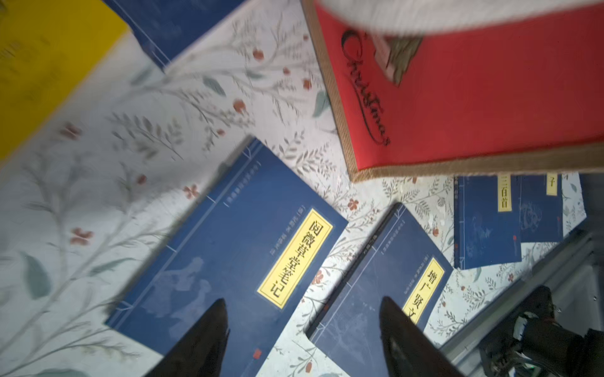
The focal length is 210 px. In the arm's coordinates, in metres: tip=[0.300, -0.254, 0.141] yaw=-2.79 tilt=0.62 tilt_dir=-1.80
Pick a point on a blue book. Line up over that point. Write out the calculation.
Blue book: pixel (246, 253)
Going straight down, the gripper lands at: (257, 249)
Gap right in the picture: about -0.010 m
Gap up in the picture: about -0.003 m
Picture right, in the arm's axes = (cos(yaw), sin(yaw)) = (cos(-2.79), sin(-2.79)) = (-0.939, -0.344)
Picture up, in the arm's axes = (-sin(yaw), cos(yaw)) = (0.344, -0.939)
Move = gap right * picture right + gap up * picture up = -0.010 * (-0.939, -0.344) + (-0.003) * (0.344, -0.939) = (0.008, 0.006) m
New position = tip + move = (0.300, -0.254) + (0.008, 0.006) = (0.308, -0.248) m
Length of the move = sqrt(0.008^2 + 0.006^2) = 0.010 m
Lined up before moving (within 0.02 m)? 0.010 < 0.02, so yes
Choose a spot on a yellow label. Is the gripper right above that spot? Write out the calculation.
Yellow label: pixel (284, 276)
Going straight down, the gripper lands at: (257, 249)
Gap right in the picture: about 0.026 m
Gap up in the picture: about -0.027 m
Picture right, in the arm's axes = (cos(yaw), sin(yaw)) = (cos(-2.79), sin(-2.79)) = (-0.939, -0.344)
Picture up, in the arm's axes = (-sin(yaw), cos(yaw)) = (0.344, -0.939)
Move = gap right * picture right + gap up * picture up = 0.026 * (-0.939, -0.344) + (-0.027) * (0.344, -0.939) = (-0.034, 0.016) m
New position = tip + move = (0.300, -0.254) + (-0.034, 0.016) = (0.266, -0.238) m
Length of the move = sqrt((-0.034)^2 + 0.016^2) = 0.038 m
Lined up (within 0.02 m)? 0.038 >= 0.02, so no
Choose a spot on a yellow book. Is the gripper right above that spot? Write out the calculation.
Yellow book: pixel (57, 35)
Going straight down, the gripper lands at: (257, 249)
Gap right in the picture: about -0.139 m
Gap up in the picture: about 0.150 m
Picture right, in the arm's axes = (cos(yaw), sin(yaw)) = (cos(-2.79), sin(-2.79)) = (-0.939, -0.344)
Picture up, in the arm's axes = (-sin(yaw), cos(yaw)) = (0.344, -0.939)
Move = gap right * picture right + gap up * picture up = -0.139 * (-0.939, -0.344) + 0.150 * (0.344, -0.939) = (0.182, -0.093) m
New position = tip + move = (0.300, -0.254) + (0.182, -0.093) = (0.482, -0.347) m
Length of the move = sqrt(0.182^2 + (-0.093)^2) = 0.204 m
Lined up (within 0.02 m)? 0.204 >= 0.02, so no
